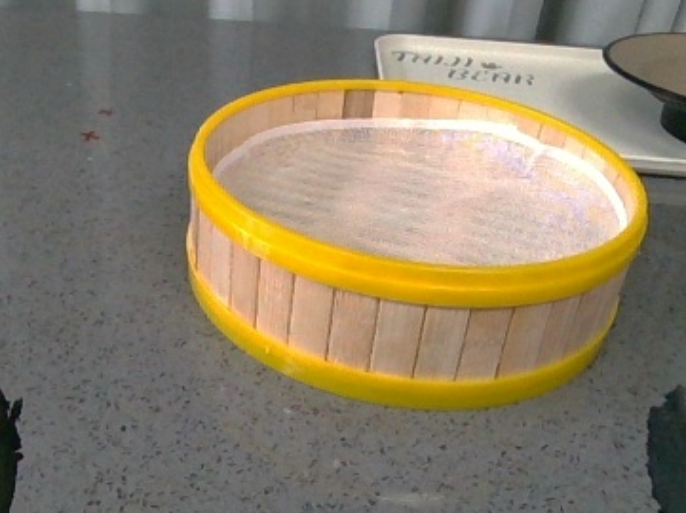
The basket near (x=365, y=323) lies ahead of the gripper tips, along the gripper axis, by 16.9 centimetres.
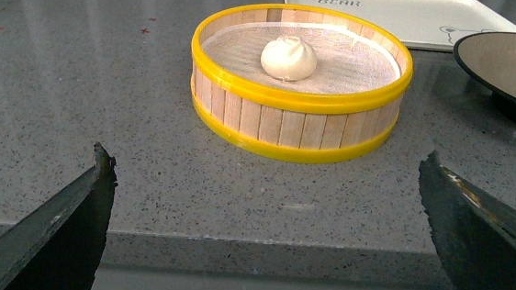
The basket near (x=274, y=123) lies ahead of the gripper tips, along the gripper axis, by 16.9 centimetres.
